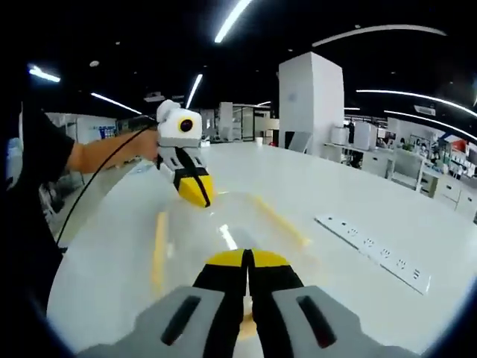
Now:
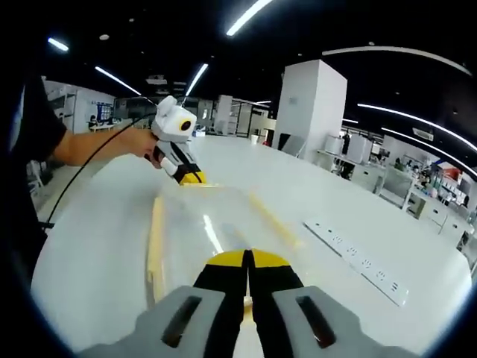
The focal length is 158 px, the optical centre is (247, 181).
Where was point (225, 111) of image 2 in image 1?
[227, 118]
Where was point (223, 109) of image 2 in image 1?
[225, 116]
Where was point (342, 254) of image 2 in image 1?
[358, 247]
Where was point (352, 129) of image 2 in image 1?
[356, 116]
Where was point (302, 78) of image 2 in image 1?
[297, 73]
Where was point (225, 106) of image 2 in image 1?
[227, 113]
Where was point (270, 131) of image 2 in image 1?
[274, 131]
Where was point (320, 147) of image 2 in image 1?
[327, 139]
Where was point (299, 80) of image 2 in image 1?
[294, 76]
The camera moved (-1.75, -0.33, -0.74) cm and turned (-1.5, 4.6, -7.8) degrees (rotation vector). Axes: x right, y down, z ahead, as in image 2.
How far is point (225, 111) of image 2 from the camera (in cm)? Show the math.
In image 1: (227, 118)
Lens distortion: too large to triangulate
Depth by eye ≈ 602.3 cm
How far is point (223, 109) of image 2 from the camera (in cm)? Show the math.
In image 1: (225, 116)
Lens distortion: too large to triangulate
Depth by eye ≈ 595.8 cm
